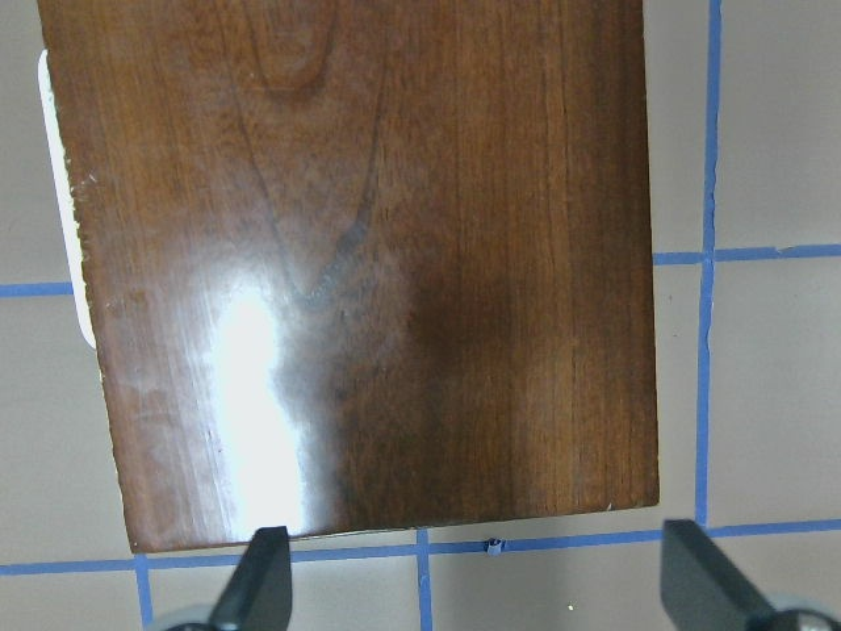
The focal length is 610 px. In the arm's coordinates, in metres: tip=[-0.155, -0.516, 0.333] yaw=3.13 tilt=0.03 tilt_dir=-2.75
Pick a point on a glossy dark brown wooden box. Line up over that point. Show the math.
Glossy dark brown wooden box: pixel (368, 262)
Spot straight below the gripper: (444, 410)
Gap right in the image ≈ -0.034 m
Gap up in the image ≈ 0.071 m
Image right, in the arm's axes = (cos(yaw), sin(yaw)) = (cos(3.13), sin(3.13)) = (-1.000, 0.012)
Image up, in the arm's axes = (-sin(yaw), cos(yaw)) = (-0.012, -1.000)
Move = gap right × image right + gap up × image up = -0.034 × (-1.000, 0.012) + 0.071 × (-0.012, -1.000) = (0.033, -0.071) m
Goal = tip + move = (-0.155, -0.516) + (0.033, -0.071) = (-0.122, -0.587) m
Length of the move = √(0.033² + (-0.071)²) = 0.078 m
Already lined up (within 0.02 m)? 0.078 ≥ 0.02, so no
